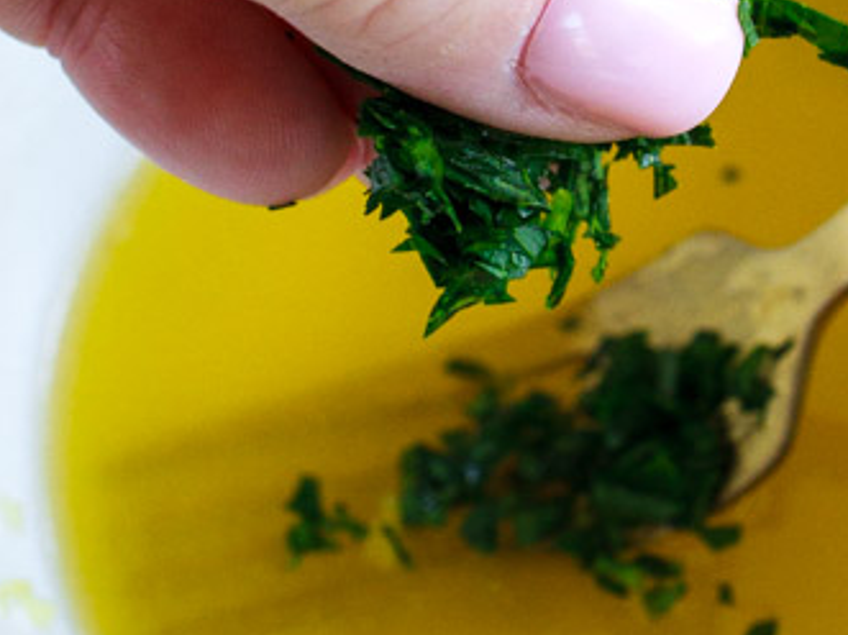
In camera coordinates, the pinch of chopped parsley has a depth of twenty-seven centimetres.
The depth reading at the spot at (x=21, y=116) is thirty-two centimetres.
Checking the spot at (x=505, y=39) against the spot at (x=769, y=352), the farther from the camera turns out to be the spot at (x=769, y=352).
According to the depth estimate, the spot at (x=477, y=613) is thirty-one centimetres from the camera.
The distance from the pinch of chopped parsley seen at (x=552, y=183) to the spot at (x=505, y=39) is three centimetres.
